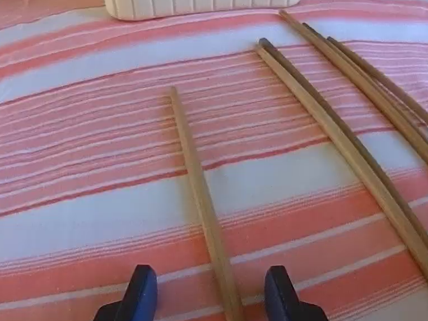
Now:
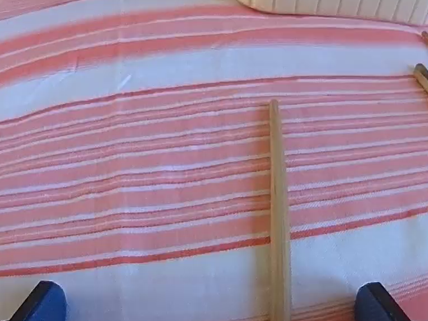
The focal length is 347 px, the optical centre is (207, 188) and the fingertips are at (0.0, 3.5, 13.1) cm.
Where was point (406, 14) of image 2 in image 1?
out of view
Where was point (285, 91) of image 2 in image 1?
[121, 82]
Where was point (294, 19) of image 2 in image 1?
[153, 22]
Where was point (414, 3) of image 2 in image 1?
out of view
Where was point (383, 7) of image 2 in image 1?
out of view
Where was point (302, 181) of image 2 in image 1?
[115, 149]
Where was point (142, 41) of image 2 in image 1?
[23, 61]
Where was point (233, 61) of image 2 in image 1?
[85, 66]
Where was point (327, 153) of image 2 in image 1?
[143, 125]
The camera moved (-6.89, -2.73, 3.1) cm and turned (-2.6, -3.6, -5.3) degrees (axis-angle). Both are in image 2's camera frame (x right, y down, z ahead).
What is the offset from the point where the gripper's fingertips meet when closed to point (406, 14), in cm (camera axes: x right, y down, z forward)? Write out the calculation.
Same point in image 1: out of view, so can't triangulate
Estimated depth ≈ 19.3 cm
Right of the camera ≈ 14.1 cm
Down from the camera ≈ -12.3 cm
Offset = (right, down, depth) - fingertips = (14.1, -12.3, 19.3) - (0.0, 3.5, 13.1) = (14.1, -15.8, 6.2) cm
Between the fingers? no
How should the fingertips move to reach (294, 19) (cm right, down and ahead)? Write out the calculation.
Same point in image 1: (153, 22)
Lens distortion: too large to triangulate
Estimated depth ≈ 19.3 cm
Right of the camera ≈ 5.4 cm
Down from the camera ≈ -10.5 cm
Offset = (right, down, depth) - fingertips = (5.4, -10.5, 19.3) - (0.0, 3.5, 13.1) = (5.4, -14.0, 6.2) cm
Between the fingers? no
